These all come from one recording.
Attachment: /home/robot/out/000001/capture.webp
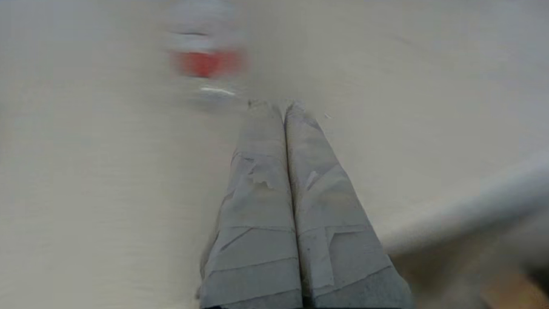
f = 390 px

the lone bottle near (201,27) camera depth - 398 millimeters
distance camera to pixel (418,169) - 441 millimeters
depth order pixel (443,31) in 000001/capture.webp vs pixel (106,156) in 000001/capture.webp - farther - pixel (443,31) in 000001/capture.webp
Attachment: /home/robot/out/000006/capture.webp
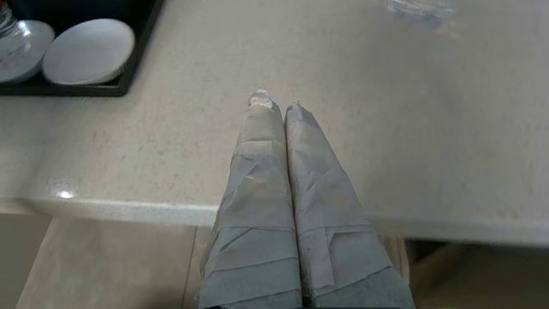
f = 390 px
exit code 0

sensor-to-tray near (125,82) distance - 392 millimeters
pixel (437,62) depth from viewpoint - 387 millimeters
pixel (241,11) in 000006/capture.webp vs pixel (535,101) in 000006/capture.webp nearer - pixel (535,101) in 000006/capture.webp
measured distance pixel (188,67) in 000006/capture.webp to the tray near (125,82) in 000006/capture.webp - 67 millimeters
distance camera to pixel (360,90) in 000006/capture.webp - 375 millimeters
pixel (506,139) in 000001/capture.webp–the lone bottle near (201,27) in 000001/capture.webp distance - 375 millimeters
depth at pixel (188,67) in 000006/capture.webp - 408 millimeters
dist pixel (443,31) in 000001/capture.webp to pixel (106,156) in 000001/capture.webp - 502 millimeters
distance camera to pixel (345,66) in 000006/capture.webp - 393 millimeters
